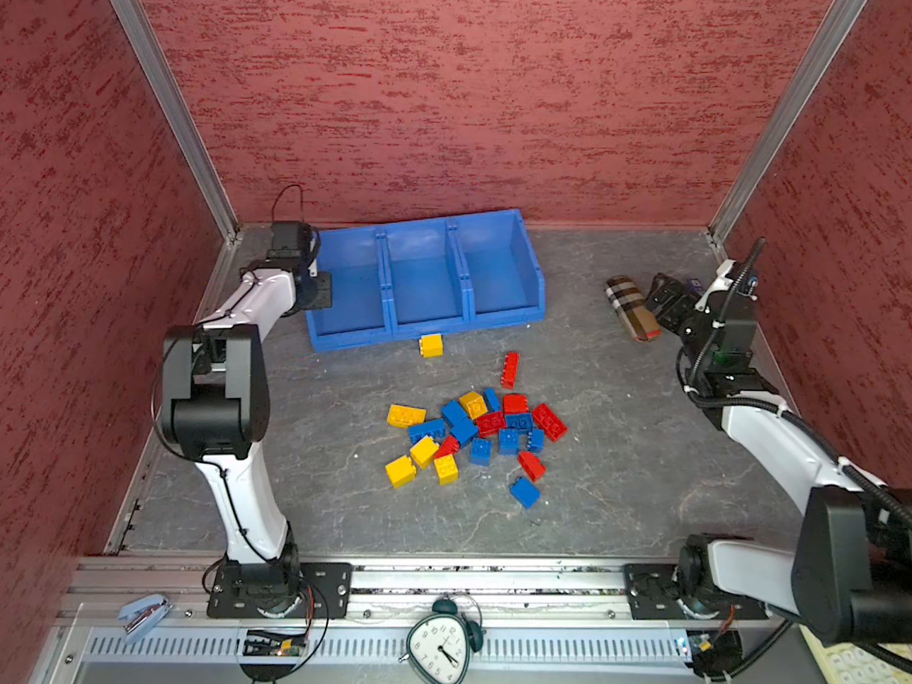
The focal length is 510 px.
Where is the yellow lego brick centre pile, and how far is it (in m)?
(473, 402), 0.921 m
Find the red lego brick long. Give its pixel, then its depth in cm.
(544, 415), 92.1 cm
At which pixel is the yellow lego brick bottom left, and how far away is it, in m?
(401, 472), 0.852 m
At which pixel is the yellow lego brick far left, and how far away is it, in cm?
(403, 415), 92.5 cm
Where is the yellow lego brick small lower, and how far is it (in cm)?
(447, 473), 83.9 cm
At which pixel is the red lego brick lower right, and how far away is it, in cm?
(530, 464), 86.4 cm
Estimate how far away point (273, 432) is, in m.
0.924
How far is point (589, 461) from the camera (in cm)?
88.9
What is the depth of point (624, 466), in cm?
88.5
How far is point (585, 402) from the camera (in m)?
0.960
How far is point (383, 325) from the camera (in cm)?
98.0
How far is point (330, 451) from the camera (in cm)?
90.0
